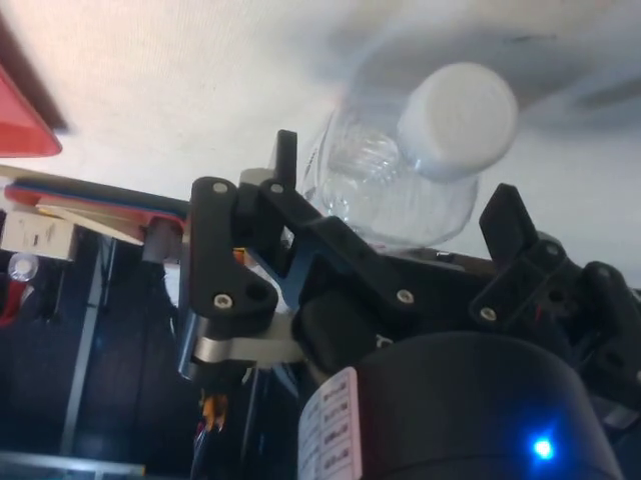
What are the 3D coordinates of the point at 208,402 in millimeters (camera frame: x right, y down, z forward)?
(-574, 771, 3103)

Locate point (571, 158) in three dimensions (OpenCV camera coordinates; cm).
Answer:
(12.3, -4.6, 30.3)

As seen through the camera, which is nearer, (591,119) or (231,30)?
(231,30)

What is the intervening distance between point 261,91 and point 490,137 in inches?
5.29

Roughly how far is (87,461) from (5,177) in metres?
3.703

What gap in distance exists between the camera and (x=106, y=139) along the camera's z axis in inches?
17.10

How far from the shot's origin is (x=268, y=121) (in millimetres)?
324

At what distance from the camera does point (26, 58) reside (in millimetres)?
290

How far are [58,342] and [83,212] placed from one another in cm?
343.2

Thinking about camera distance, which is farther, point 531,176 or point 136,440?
point 136,440

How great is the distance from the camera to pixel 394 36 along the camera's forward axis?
0.203 meters

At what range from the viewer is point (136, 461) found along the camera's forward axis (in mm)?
4488

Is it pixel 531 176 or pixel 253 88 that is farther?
pixel 531 176

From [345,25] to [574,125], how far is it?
115mm

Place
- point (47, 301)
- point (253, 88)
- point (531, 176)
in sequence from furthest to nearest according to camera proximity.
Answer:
1. point (47, 301)
2. point (531, 176)
3. point (253, 88)

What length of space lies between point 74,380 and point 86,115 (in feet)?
14.475

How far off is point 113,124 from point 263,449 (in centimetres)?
452.3

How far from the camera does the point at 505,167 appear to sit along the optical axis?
0.336 m

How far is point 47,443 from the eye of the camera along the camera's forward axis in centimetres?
430.8

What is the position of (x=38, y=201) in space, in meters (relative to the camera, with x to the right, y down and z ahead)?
(-0.605, -0.106, 1.312)

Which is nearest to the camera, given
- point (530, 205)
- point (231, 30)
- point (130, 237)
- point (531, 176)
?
point (231, 30)

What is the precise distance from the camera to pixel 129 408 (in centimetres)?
448.1

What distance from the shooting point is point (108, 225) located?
1238 mm
